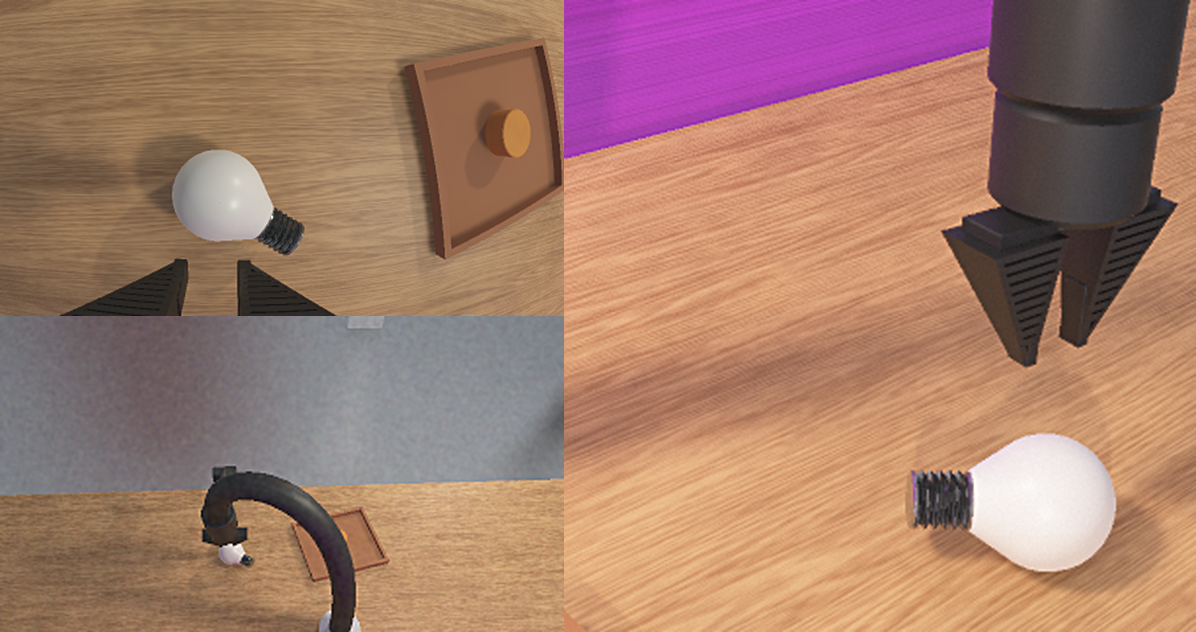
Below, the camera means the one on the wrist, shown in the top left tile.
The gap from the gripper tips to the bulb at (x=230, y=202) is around 5 centimetres.
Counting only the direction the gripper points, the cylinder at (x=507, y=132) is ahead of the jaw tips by 10 centimetres.
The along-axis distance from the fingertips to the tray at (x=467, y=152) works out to 12 centimetres.
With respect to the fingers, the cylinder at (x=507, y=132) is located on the right.
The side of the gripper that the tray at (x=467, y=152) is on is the right.
